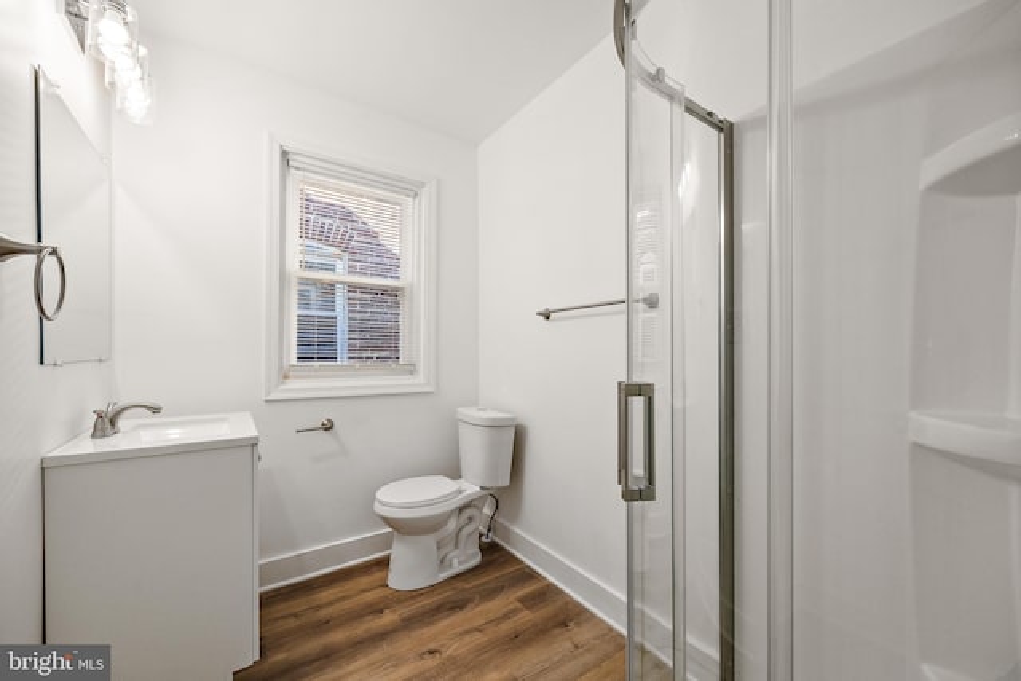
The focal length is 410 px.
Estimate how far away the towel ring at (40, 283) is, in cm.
77.8
